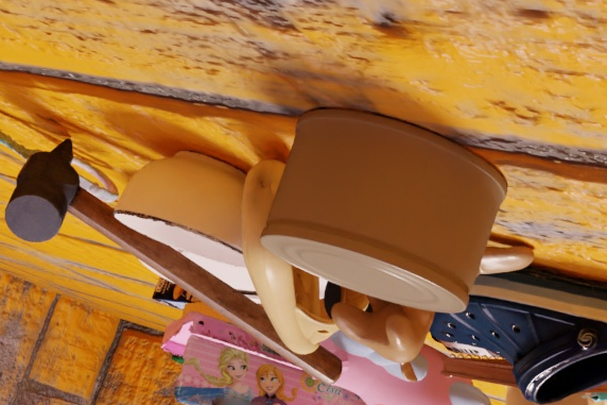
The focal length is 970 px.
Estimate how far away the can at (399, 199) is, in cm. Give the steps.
Edge pixels: (281, 175), (488, 244)
True span ~ 12.5 cm
Span in the image = sqrt((488 - 281)**2 + (244 - 175)**2) = 218 px
Distance = focal length * true span / span in the image = 970 * 12.5 / 218 = 55.6 cm
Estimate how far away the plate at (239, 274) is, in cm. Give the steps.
Edge pixels: (158, 288), (340, 289)
True span ~ 17.1 cm
Span in the image = sqrt((340 - 158)**2 + (289 - 288)**2) = 182 px
Distance = focal length * true span / span in the image = 970 * 17.1 / 182 = 91.1 cm
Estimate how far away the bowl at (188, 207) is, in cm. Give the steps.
Edge pixels: (115, 202), (240, 202)
True span ~ 9.4 cm
Span in the image = 240 - 115 = 125 px
Distance = focal length * true span / span in the image = 970 * 9.4 / 125 = 72.9 cm
